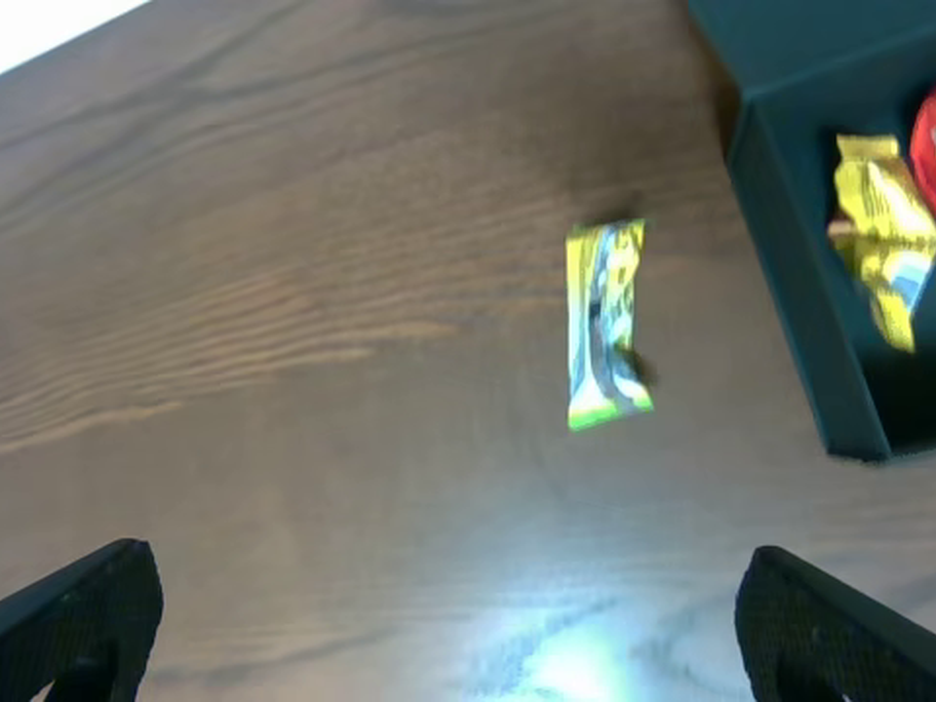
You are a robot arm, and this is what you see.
The green packet is where the box @ (835, 65) has to end up. Which way does it move, left or right?
Answer: left
From what you can see on screen, is the green packet up or down from the box @ (835, 65)?
Answer: down
